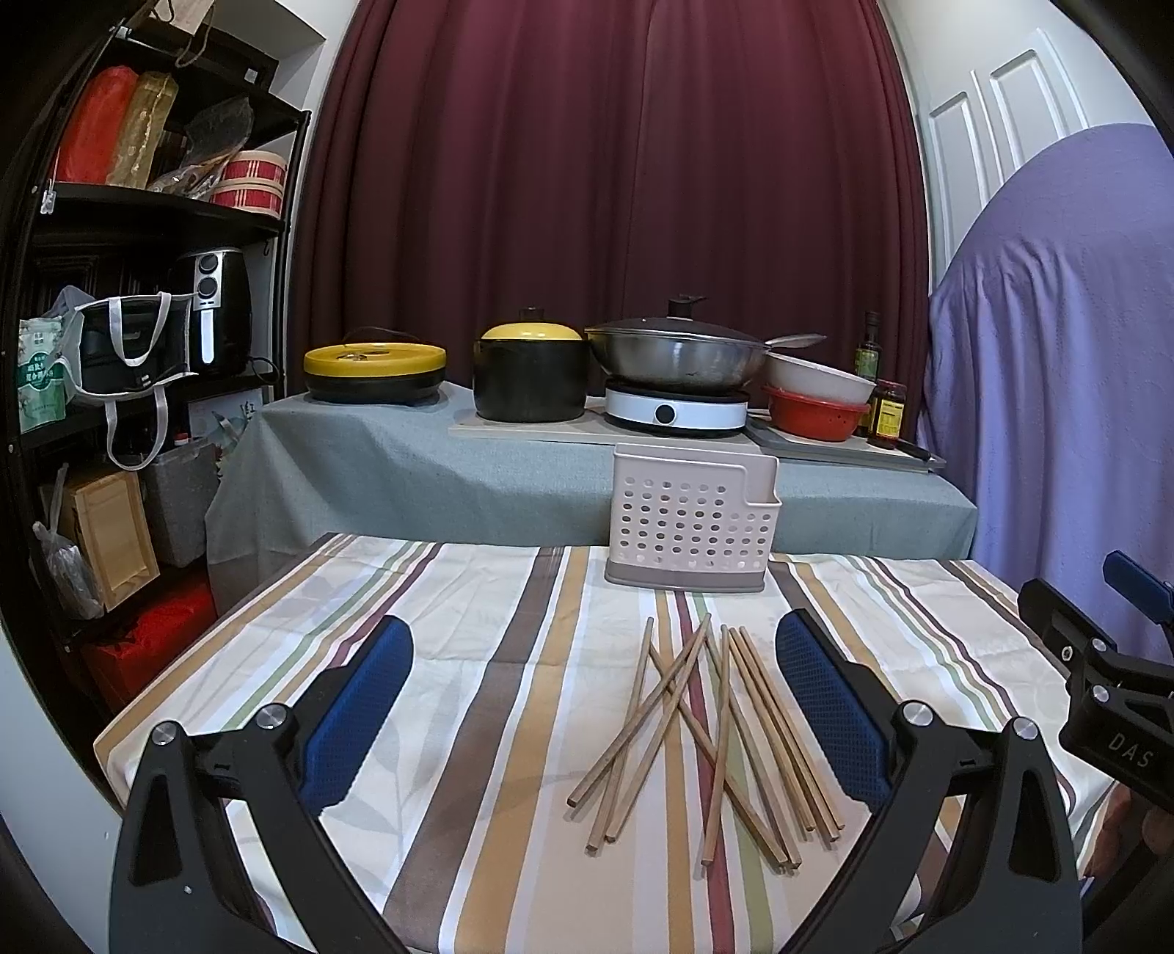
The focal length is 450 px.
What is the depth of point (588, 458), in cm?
66.0
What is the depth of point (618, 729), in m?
0.284
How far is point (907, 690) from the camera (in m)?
0.297
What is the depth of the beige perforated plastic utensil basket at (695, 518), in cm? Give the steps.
Physical size: about 17.9 cm
Opposite edges: (611, 513), (775, 525)
Size in pixels = sqrt((775 - 611)^2 + (525 - 513)^2) = 164 px
Depth = focal length * physical size / size in pixels = 450 * 17.9 / 164 = 49.1 cm
